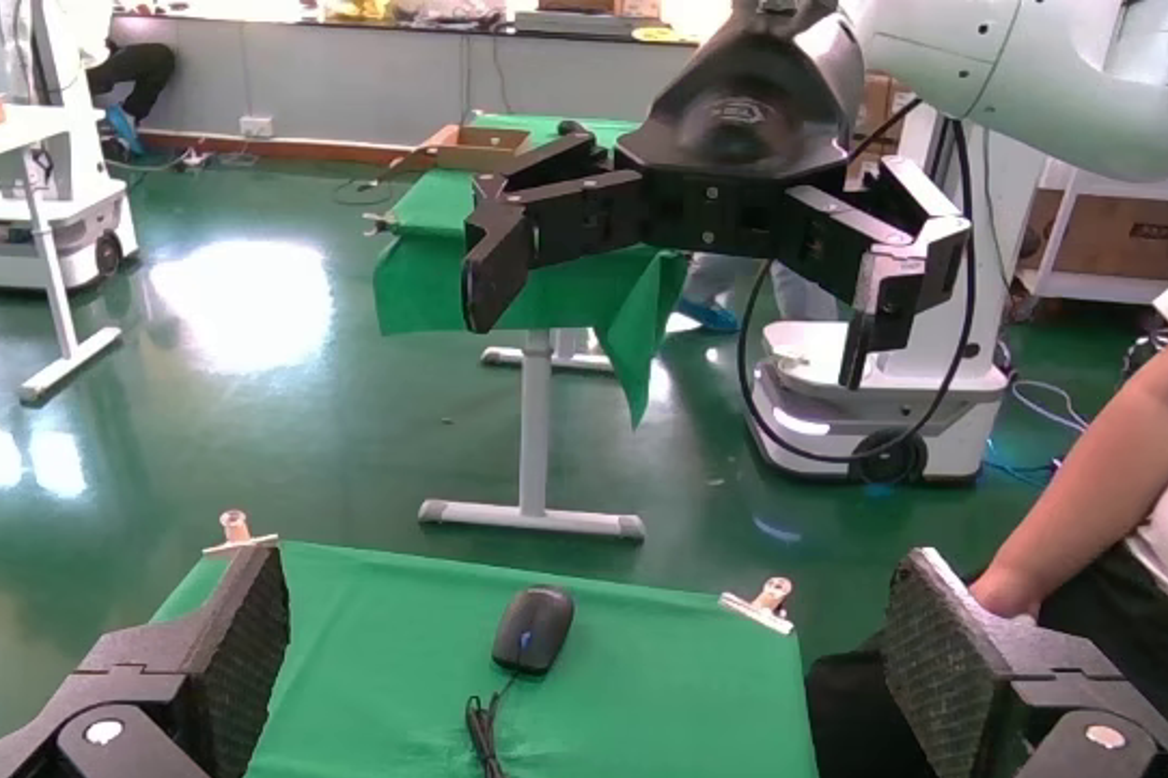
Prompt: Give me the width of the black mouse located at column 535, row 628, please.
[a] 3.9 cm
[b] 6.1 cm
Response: b

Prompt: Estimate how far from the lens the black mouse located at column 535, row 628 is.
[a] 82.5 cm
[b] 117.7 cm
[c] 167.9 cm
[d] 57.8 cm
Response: a

